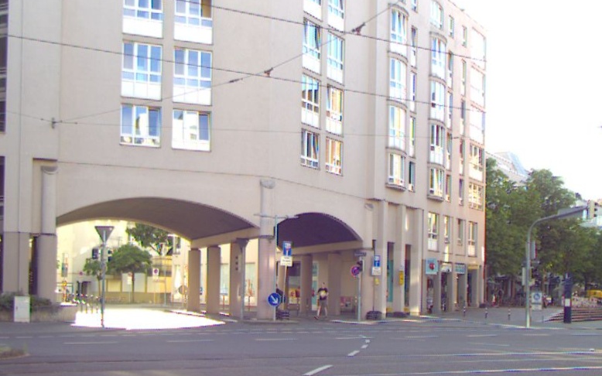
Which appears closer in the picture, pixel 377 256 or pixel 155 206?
pixel 155 206

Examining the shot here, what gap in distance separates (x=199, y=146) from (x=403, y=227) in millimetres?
17729

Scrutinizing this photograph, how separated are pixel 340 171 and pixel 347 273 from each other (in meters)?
11.7

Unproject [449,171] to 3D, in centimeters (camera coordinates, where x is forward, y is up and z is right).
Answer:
(5400, 99, 1018)

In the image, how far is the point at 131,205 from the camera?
41246mm

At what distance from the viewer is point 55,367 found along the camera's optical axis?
11.3 metres

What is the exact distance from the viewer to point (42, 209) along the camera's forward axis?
31393 mm

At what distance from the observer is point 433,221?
51520mm

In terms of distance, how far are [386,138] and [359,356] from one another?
31.3 m

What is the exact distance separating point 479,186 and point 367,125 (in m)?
17.7

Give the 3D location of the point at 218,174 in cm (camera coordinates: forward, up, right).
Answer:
(3512, 58, -383)

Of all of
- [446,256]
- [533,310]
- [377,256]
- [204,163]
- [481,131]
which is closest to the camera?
[204,163]

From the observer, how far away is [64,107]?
32.6 meters

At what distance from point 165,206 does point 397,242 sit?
14.5 m

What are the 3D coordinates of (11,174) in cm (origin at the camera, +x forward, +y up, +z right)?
(3101, 56, -1199)

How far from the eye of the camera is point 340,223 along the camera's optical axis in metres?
43.8

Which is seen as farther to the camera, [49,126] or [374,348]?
[49,126]

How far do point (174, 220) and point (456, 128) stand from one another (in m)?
21.9

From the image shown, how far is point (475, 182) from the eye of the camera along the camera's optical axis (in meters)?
58.6

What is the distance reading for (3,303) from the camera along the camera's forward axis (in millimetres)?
29146

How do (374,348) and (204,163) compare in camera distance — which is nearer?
(374,348)

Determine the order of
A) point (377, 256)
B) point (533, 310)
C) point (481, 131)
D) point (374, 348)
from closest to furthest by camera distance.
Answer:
point (374, 348), point (377, 256), point (533, 310), point (481, 131)

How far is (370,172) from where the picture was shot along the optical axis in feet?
144
